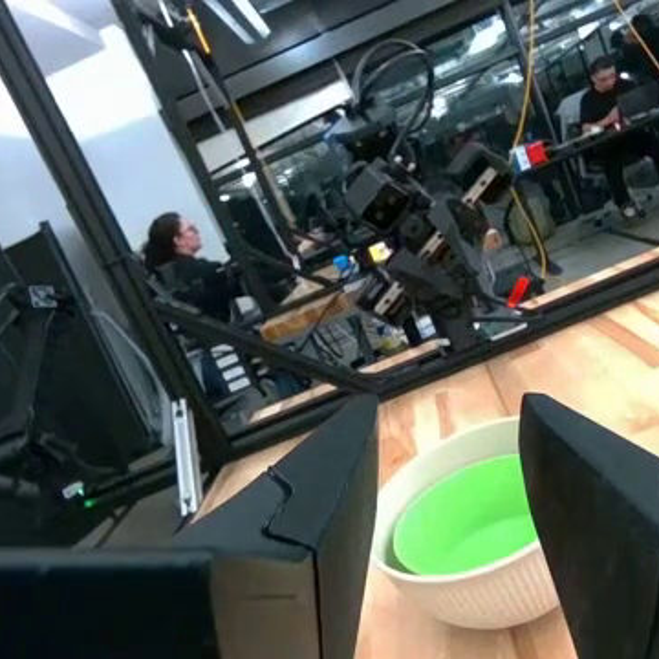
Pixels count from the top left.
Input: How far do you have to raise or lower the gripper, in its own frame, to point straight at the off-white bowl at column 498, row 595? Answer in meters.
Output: 0.164 m down
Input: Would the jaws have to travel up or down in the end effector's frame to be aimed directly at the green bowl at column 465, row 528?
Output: Down
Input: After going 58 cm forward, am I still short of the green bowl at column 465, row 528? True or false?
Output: False
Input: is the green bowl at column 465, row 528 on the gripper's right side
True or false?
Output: True
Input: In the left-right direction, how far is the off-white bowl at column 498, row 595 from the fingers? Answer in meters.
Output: 0.034 m right
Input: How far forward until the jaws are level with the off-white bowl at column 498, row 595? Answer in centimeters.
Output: Around 12.6 cm
